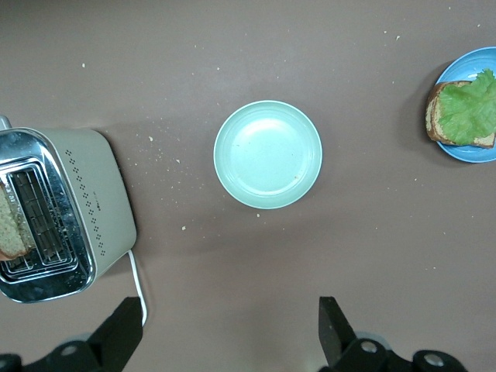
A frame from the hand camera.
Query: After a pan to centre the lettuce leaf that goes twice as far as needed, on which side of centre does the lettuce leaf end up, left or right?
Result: left
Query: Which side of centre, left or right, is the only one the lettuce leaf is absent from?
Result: left
